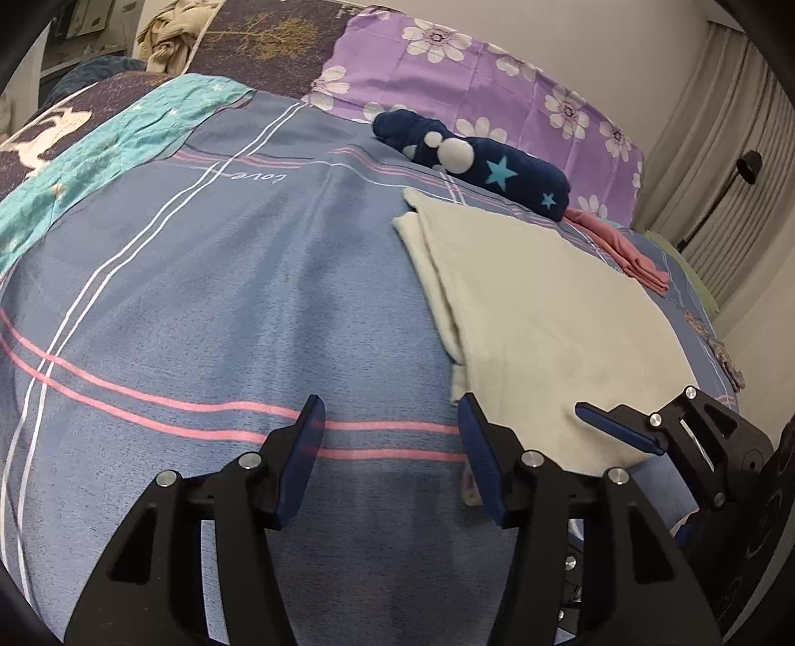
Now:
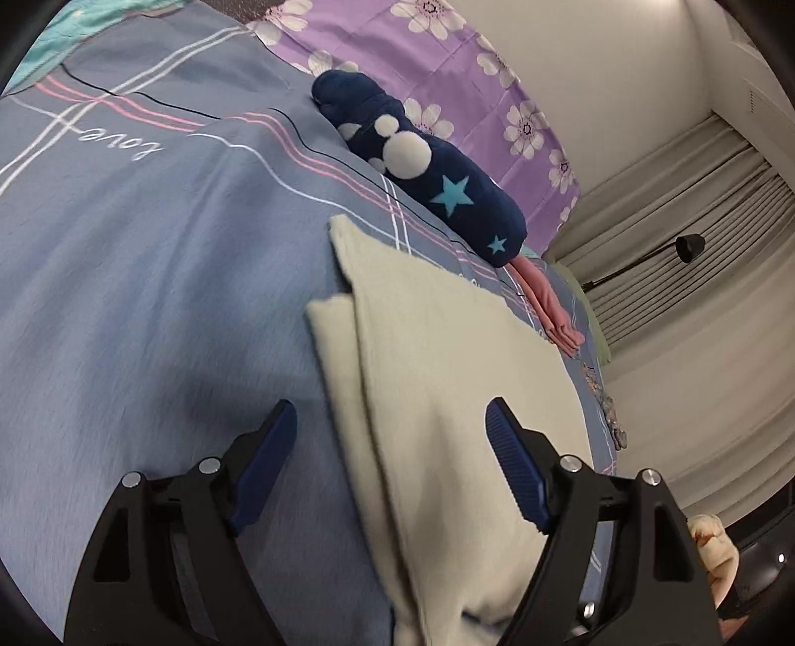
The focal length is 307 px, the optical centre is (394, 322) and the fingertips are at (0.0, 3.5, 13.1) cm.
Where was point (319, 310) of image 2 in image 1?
[399, 220]
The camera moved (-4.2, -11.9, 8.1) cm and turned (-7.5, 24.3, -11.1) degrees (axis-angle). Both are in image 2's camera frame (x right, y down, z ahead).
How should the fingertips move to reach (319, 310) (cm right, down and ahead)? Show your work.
In image 1: (399, 220)
Lens distortion: small
Without the rotation = (399, 220) rotated by (7.5, -24.3, 11.1) degrees = (286, 152)
Disparity in y = 152 - 310 = -158 px
Pixels from centre = 152 - 322 = -170 px
Depth = (focal length * move down - pixels from centre * move ahead) / disparity = (307 * (-11.9) - (-170) * 8.1) / (-158) = (-3653.3 - (-1377)) / (-158) = -2276.3 / (-158) = 14.4 cm
Right of the camera = (x - centre x) * depth / focal length = (319 - 394) * 14.4 / 307 = -3.5 cm
Down from the camera = (y - centre y) * depth / focal length = (310 - 322) * 14.4 / 307 = -0.6 cm
Offset = (right, down, depth) - fingertips = (-3.5, -0.6, 14.4) - (0.0, 3.5, 13.1) = (-3.5, -4.1, 1.3) cm
Between the fingers? no
